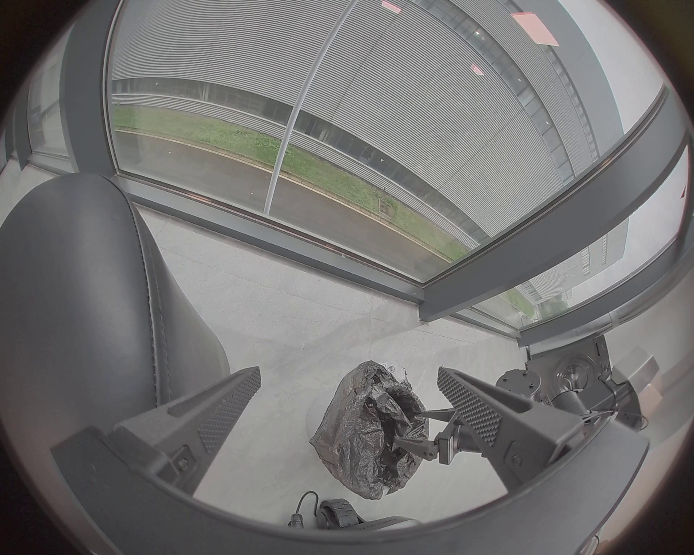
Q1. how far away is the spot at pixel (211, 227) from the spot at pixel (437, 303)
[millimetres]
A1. ~863mm

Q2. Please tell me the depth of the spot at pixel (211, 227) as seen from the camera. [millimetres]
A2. Its depth is about 508mm.

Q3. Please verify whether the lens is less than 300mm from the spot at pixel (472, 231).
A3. no

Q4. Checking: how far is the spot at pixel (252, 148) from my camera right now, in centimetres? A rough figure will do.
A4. I'd estimate 39cm.

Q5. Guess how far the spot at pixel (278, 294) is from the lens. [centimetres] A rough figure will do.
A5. Depth: 55cm.

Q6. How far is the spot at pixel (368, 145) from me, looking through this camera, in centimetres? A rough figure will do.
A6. Its depth is about 38cm.

